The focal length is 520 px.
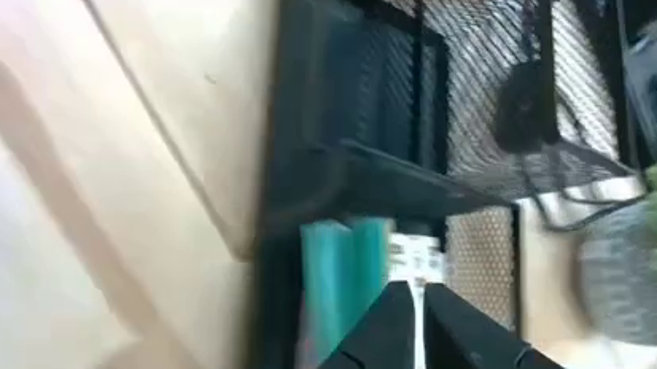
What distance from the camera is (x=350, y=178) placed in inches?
7.55

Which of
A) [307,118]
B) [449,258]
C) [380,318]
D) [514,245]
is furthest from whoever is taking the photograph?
[449,258]

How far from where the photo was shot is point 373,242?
184 mm

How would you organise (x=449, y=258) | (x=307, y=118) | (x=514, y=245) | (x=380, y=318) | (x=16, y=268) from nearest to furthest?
(x=380, y=318), (x=16, y=268), (x=307, y=118), (x=514, y=245), (x=449, y=258)

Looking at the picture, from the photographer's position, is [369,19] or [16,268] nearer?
[16,268]

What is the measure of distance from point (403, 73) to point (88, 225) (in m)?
0.164

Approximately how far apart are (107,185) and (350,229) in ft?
0.269

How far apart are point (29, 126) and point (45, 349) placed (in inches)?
2.64

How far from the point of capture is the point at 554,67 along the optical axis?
0.169 metres

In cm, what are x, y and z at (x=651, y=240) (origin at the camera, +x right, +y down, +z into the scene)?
(18.9, 3.3, 28.4)

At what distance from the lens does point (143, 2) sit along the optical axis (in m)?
0.198

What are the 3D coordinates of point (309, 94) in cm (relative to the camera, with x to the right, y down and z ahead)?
(-0.6, -3.1, 18.6)

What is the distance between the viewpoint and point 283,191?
191 mm

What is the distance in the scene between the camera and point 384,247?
0.607ft

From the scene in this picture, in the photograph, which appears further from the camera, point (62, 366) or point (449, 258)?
point (449, 258)

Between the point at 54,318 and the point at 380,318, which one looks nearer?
the point at 380,318

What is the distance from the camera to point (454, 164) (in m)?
0.271

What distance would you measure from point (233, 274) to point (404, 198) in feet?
0.251

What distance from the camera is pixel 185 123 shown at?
198 mm

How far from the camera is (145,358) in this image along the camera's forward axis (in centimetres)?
17.2

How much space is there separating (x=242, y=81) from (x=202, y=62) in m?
0.017

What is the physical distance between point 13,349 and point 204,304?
0.057 metres

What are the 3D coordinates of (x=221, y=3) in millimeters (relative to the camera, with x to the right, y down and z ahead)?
(-42, -72, 217)
